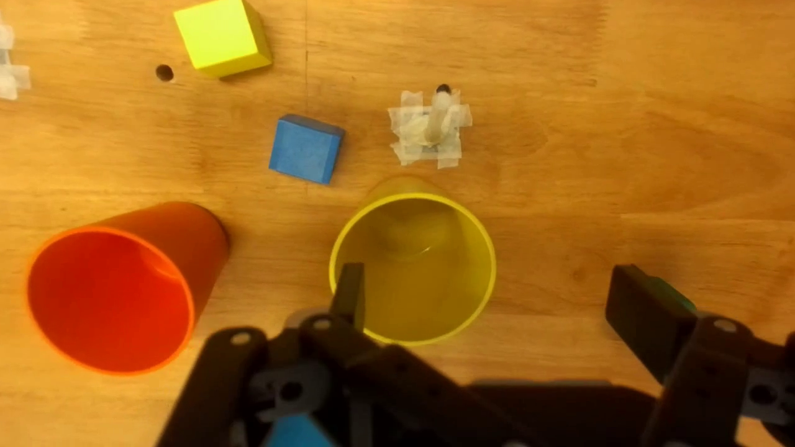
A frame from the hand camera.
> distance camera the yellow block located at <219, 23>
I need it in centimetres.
22.7 centimetres
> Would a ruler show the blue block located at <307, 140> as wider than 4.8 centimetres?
No
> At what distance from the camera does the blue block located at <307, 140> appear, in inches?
9.7 inches
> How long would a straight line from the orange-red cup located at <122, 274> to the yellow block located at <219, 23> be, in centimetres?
15.8 centimetres
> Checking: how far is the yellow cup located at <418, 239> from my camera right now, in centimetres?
29.8 centimetres
